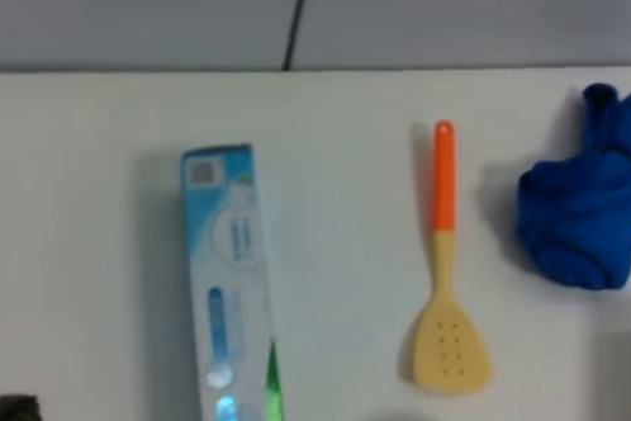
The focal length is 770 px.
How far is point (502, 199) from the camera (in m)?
0.524
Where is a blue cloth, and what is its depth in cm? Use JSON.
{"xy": [582, 202], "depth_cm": 47.7}
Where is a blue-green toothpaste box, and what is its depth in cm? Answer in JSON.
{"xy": [236, 353], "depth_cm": 40.4}
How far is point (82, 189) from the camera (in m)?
0.475
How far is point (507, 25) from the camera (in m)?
0.506
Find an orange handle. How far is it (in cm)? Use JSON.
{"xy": [444, 131], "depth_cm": 51.9}
